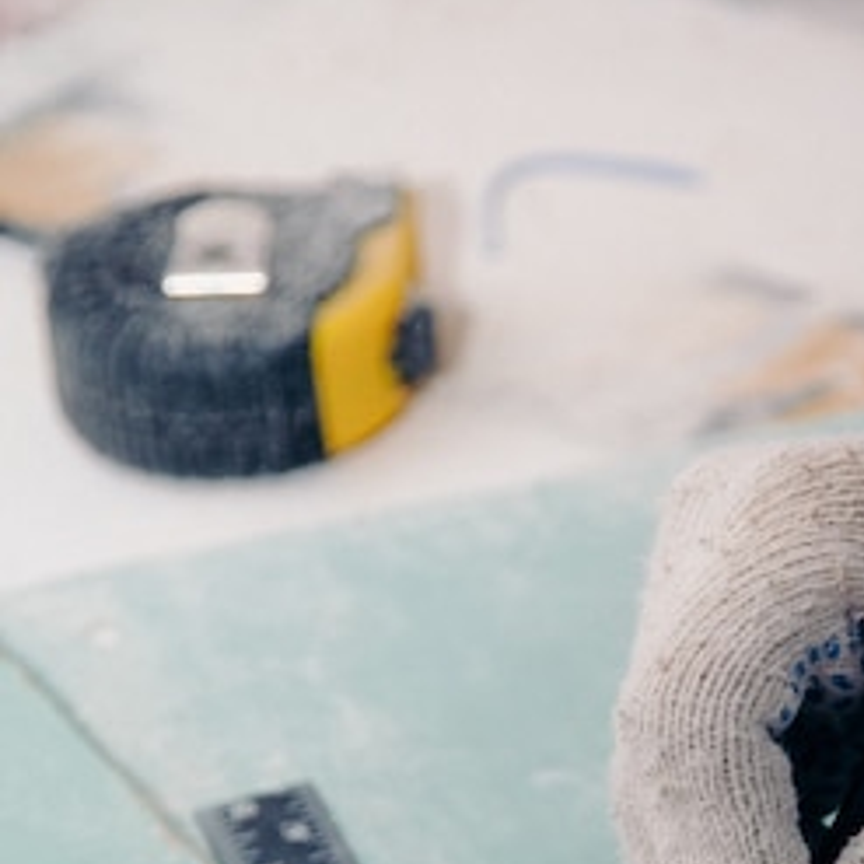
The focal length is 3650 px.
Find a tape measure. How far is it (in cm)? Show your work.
Position in the image: (239, 327)
Edge pixels: (54, 355), (421, 299)
Apparent size = √((421 − 54)² + (355 − 299)²) = 371 px
Physical size ≈ 8.5 cm
Depth = focal length × physical size ÷ apparent size = 3650 × 8.5 ÷ 371 = 83.6 cm
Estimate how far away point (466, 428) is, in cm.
87.3
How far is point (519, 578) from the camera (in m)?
0.804
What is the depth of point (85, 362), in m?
0.826
